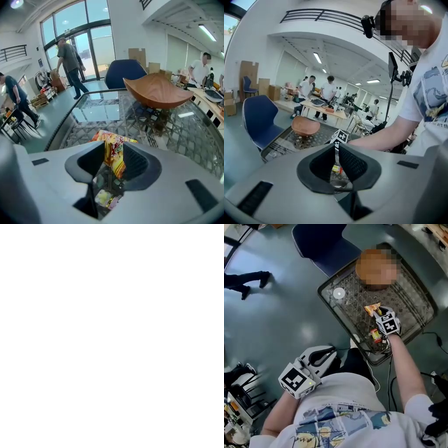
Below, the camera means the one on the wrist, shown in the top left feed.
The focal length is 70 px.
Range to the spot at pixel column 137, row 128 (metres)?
0.186 m
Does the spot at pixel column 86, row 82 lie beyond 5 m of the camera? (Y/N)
N
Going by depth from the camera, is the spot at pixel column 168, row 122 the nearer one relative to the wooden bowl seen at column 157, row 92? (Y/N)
Y
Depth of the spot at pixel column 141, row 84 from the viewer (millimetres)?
292 mm
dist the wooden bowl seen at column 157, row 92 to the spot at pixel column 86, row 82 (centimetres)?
367.2 cm
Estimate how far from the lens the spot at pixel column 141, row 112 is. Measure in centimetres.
23.5 cm
